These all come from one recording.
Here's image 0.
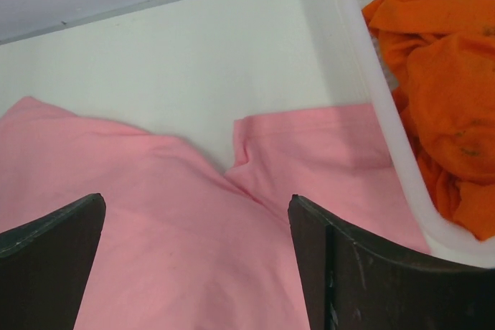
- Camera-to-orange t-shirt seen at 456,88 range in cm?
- It's roughly 24.3cm from the lens.
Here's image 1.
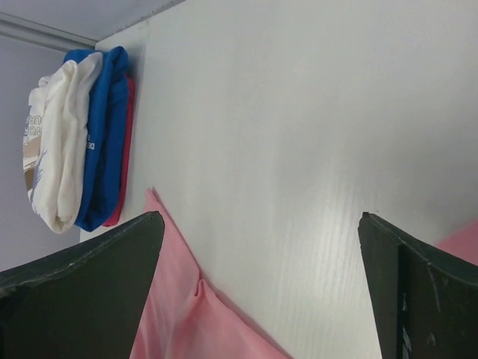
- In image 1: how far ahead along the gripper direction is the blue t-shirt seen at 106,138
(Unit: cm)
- 21.8cm.
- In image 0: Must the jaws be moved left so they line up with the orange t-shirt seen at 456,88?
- no
